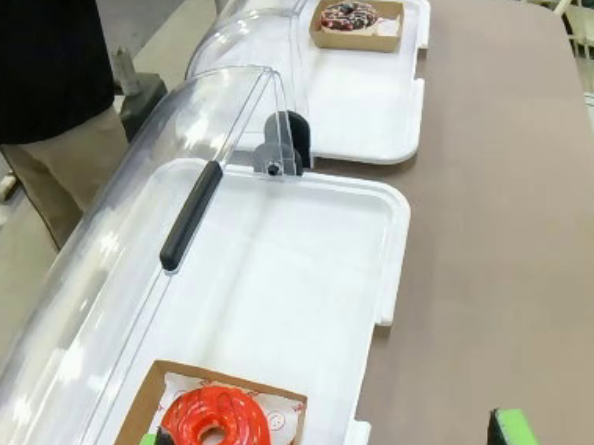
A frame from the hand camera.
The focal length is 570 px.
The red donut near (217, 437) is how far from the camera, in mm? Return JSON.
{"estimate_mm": 441}
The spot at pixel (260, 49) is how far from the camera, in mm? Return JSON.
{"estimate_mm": 581}
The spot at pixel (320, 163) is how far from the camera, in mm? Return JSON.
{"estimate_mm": 686}
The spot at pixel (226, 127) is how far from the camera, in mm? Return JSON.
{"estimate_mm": 464}
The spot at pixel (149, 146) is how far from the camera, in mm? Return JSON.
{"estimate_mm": 468}
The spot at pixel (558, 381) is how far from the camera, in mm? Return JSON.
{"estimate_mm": 482}
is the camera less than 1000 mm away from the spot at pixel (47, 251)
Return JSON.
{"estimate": false}
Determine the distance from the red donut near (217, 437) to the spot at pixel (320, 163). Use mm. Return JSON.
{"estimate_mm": 361}
